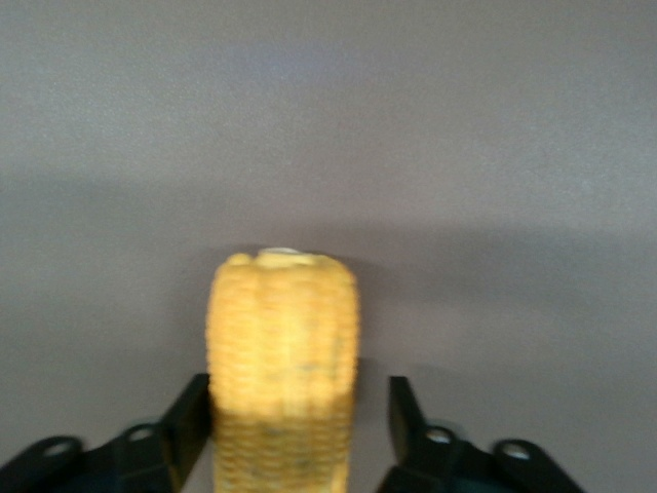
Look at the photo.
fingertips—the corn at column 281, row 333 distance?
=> 5.7 centimetres
